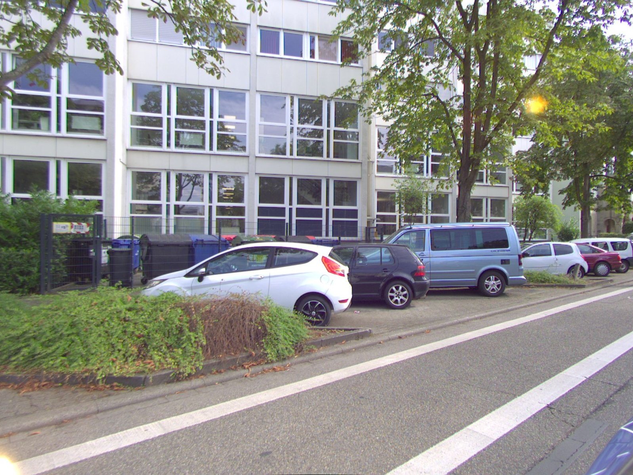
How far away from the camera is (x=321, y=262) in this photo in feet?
22.1

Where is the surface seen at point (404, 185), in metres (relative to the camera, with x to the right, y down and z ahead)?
(5.32, -3.02, 23.80)

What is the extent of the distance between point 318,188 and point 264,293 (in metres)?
15.9

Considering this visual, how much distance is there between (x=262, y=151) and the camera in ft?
60.3

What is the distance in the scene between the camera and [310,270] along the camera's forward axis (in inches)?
262

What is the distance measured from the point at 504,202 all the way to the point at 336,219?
15357mm

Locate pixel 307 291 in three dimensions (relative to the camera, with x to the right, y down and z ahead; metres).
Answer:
(-0.15, 0.89, 6.75)

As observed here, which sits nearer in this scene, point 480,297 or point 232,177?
point 480,297

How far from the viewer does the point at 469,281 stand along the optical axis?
34.6 feet

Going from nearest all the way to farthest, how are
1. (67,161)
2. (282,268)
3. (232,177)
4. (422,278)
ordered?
(282,268)
(422,278)
(67,161)
(232,177)

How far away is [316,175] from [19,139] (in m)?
11.7

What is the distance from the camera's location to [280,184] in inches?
897

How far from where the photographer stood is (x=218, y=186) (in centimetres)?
1965

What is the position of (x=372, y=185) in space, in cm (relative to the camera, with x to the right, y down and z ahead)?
(336, -296, 2336)

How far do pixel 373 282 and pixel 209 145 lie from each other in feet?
39.2

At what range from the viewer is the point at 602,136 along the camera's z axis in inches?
882

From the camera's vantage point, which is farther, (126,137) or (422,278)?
(126,137)

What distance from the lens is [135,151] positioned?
55.5 ft

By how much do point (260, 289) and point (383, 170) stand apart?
23.5 m

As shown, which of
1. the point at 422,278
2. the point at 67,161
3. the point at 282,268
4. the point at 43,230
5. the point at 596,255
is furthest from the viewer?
the point at 596,255

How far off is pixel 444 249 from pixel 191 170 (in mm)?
11784

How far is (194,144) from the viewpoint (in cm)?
1770

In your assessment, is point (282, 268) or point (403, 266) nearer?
point (282, 268)
